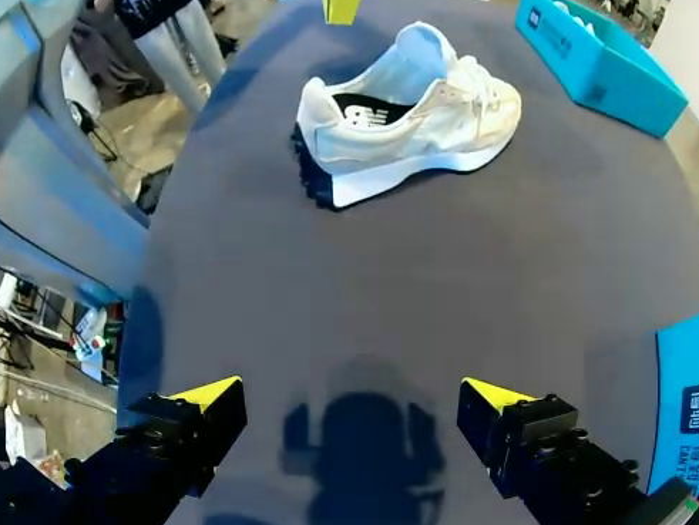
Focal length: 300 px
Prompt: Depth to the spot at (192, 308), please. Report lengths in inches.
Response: Roughly 10.8 inches

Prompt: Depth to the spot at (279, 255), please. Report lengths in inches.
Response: Roughly 11.4 inches

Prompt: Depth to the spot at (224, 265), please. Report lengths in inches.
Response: Roughly 11.4 inches

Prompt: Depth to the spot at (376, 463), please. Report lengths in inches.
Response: Roughly 8.2 inches

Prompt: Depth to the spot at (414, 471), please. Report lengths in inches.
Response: Roughly 8.0 inches

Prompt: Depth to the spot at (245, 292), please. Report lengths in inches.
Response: Roughly 10.9 inches

